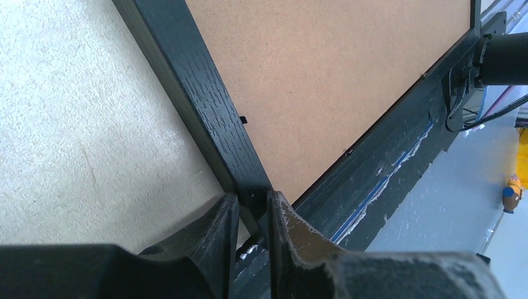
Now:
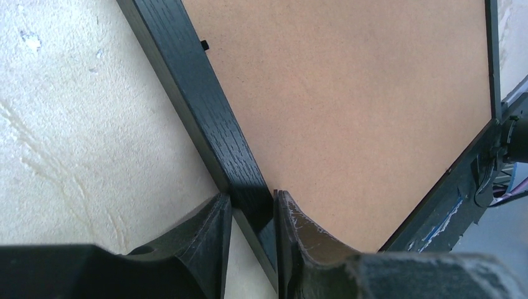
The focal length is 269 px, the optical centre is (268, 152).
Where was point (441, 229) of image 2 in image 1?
[411, 154]
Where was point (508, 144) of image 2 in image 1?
[480, 64]
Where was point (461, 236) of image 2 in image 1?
[430, 163]
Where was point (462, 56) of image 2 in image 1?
out of view
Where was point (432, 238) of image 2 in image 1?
[401, 163]
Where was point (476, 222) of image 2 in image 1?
[446, 150]
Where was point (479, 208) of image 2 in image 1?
[450, 134]
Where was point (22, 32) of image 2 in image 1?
out of view
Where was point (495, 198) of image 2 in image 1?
[465, 124]
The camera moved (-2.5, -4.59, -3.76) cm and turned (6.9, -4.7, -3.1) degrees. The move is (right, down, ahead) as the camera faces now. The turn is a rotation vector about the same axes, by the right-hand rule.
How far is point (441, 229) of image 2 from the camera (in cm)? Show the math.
Same point in image 1: (411, 154)
Lens distortion: small
Corrected for the turn = (411, 154) rotated by (-6.9, 4.7, 3.1) degrees = (441, 196)
Disparity in y = 196 - 229 = -33 px
Pixels from centre = 196 - 152 = 44 px
Depth = (focal length × move down - pixels from centre × move ahead) / disparity = (269 × (-4.59) - 44 × (-3.76)) / (-33) = (-1234.71 - (-165.44)) / (-33) = -1069.27 / (-33) = 32.4 cm
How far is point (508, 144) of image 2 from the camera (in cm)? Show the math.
Same point in image 1: (480, 64)
Lens distortion: small
Corrected for the turn = (480, 64) rotated by (-6.9, 4.7, 3.1) degrees = (515, 106)
Disparity in y = 106 - 144 = -38 px
Pixels from centre = 106 - 152 = -46 px
Depth = (focal length × move down - pixels from centre × move ahead) / disparity = (269 × (-4.59) - (-46) × (-3.76)) / (-38) = (-1234.71 - 172.96) / (-38) = -1407.67 / (-38) = 37.0 cm
